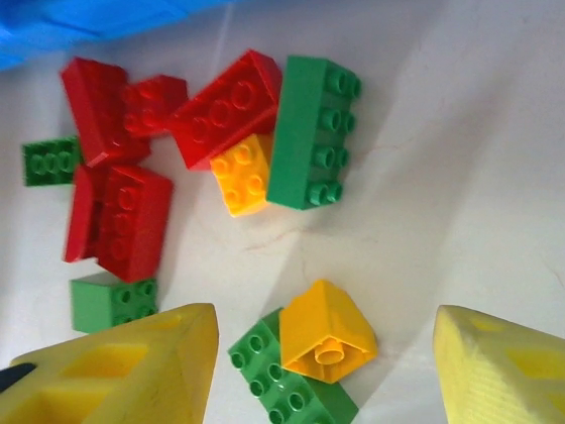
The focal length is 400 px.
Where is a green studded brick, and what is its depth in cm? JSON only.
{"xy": [315, 121], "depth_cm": 16.1}
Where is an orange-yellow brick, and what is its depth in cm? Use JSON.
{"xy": [240, 171], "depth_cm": 19.3}
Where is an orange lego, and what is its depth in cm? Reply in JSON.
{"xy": [328, 340], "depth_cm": 17.5}
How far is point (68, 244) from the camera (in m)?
0.243
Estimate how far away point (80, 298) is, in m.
0.240
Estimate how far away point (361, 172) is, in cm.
18.7
